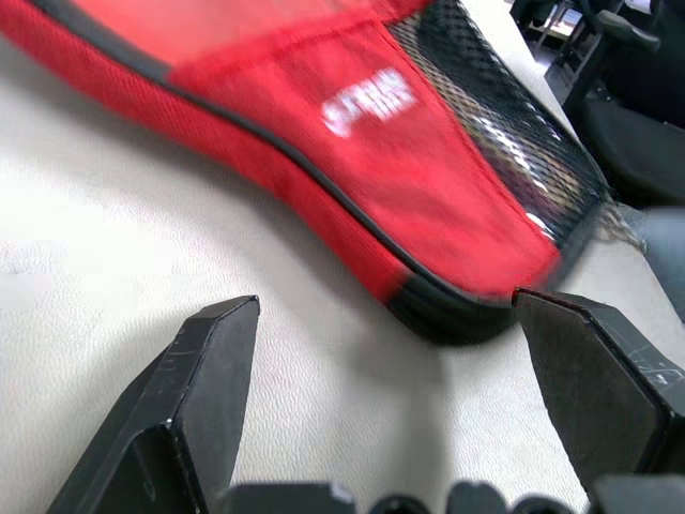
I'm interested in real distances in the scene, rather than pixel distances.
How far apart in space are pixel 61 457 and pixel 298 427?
4.7 cm

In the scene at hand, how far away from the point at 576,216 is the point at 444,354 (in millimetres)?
88

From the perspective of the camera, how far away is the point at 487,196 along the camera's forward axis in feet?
0.48

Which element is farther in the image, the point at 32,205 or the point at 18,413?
the point at 32,205

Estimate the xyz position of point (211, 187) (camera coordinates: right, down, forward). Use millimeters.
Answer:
(-40, -22, 129)

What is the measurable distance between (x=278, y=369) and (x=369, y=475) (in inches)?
1.27

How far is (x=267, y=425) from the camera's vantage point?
0.314 feet

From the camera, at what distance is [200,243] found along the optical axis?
0.386ft

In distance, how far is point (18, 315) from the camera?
0.09 metres

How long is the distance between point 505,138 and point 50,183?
0.16 m

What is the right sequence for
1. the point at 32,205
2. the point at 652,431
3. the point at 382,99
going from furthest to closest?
the point at 382,99 > the point at 32,205 > the point at 652,431

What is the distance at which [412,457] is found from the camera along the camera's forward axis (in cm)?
10.2

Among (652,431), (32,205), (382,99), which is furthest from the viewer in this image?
(382,99)

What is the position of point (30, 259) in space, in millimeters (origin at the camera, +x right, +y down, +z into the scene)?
(-74, 0, 99)

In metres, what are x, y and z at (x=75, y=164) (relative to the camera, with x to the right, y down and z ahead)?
(-0.075, -0.027, 0.118)

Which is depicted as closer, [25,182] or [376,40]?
[25,182]

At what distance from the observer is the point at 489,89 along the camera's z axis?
189 mm

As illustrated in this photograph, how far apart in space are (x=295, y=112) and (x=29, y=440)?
101mm

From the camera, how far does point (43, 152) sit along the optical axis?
11.6cm

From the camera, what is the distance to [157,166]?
12.7cm

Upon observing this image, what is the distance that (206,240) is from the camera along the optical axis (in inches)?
4.68

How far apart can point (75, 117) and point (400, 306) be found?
112mm

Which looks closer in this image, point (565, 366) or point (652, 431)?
point (652, 431)
